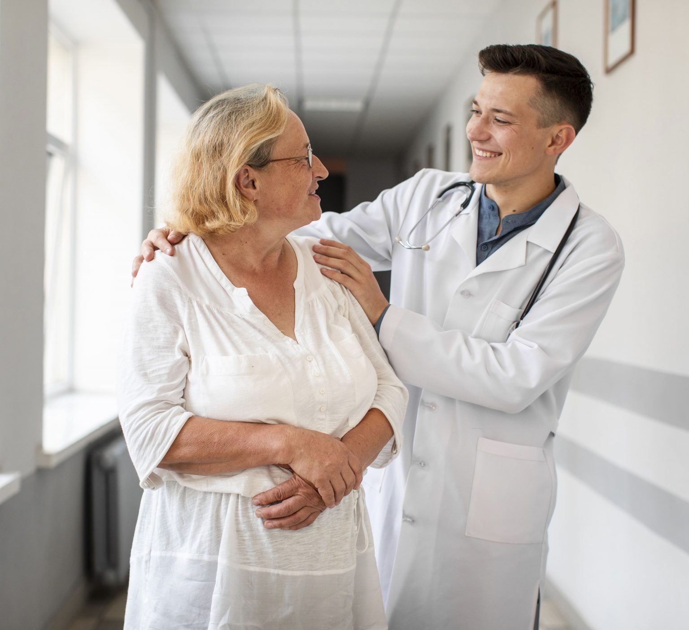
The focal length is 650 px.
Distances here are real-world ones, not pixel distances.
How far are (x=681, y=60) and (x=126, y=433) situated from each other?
6.30 ft

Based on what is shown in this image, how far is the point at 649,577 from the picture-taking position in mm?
2170

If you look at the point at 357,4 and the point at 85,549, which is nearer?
the point at 85,549

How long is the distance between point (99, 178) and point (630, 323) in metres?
3.24

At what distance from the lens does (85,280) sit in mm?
4105

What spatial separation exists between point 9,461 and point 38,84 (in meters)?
1.39

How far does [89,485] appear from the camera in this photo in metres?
3.24

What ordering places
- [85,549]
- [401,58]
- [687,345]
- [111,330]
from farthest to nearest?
[401,58]
[111,330]
[85,549]
[687,345]

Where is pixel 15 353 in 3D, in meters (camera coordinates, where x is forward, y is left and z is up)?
(2.36, 1.18, -0.14)

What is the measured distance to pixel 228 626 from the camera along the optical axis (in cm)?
121

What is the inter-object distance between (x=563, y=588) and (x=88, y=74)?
392 cm

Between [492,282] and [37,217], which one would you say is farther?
[37,217]

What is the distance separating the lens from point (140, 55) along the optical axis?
410cm

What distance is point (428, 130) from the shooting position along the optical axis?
7.12m

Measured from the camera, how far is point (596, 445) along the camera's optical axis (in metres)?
2.66

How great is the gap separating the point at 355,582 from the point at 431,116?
6260mm

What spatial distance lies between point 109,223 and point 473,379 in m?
3.28

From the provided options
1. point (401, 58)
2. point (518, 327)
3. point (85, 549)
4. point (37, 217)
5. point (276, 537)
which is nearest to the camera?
point (276, 537)

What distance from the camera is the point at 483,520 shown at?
1.65 meters

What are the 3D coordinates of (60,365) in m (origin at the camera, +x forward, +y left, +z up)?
(4.01, 1.74, -0.31)

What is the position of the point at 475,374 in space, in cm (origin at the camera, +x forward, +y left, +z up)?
(150, -30, -14)

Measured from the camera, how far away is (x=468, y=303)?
1.68 m

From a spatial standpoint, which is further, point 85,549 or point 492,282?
point 85,549
